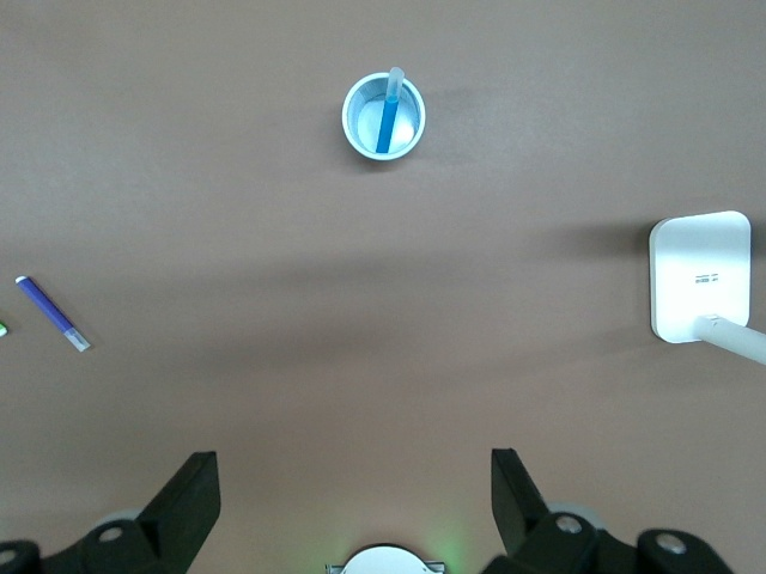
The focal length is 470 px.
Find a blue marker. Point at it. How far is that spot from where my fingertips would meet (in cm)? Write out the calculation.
Where the fingertips would meet: at (355, 457), depth ≈ 16.4 cm
Blue marker: at (28, 286), depth ≈ 64.5 cm
Forward = object depth − fingertip depth = 64.5 − 16.4 = 48.1 cm
Right of the fingertips ≈ -49.2 cm
Down from the fingertips ≈ -6.3 cm
Total distance = √(forward² + right² + down²) = √(48.1² + (-49.2)² + (-6.3)²) = 69.1 cm
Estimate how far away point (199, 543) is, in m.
0.131
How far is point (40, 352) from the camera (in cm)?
67.7
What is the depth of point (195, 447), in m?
0.701
